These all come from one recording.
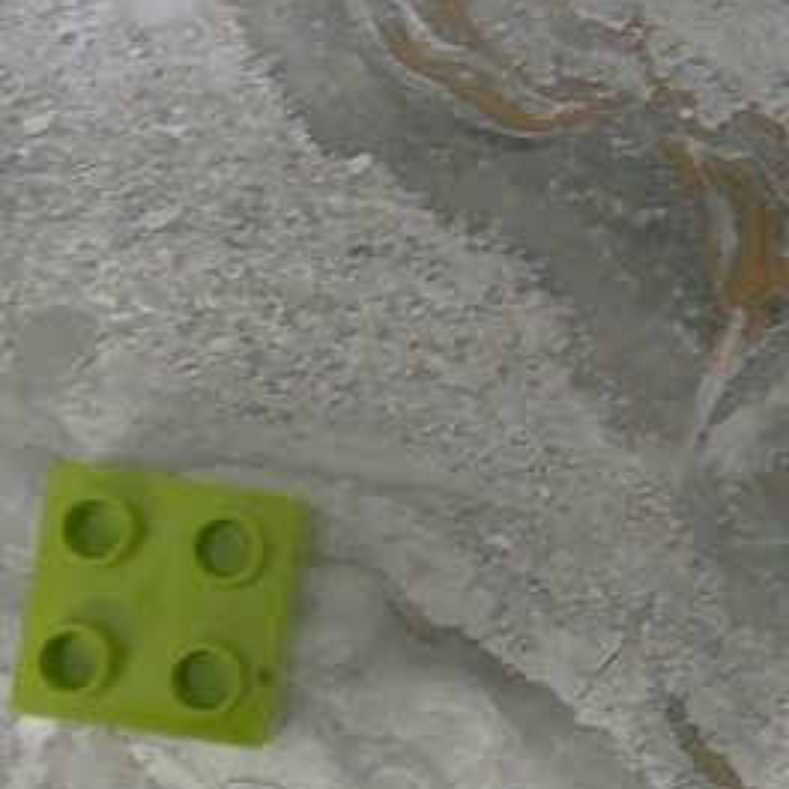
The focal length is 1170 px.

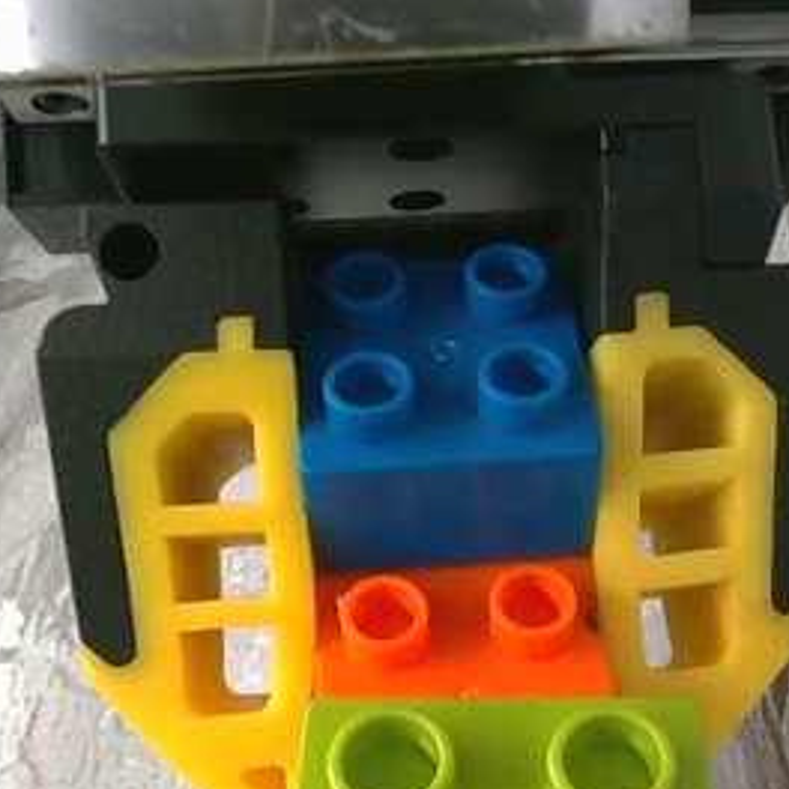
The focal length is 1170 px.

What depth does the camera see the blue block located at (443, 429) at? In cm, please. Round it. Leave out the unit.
12
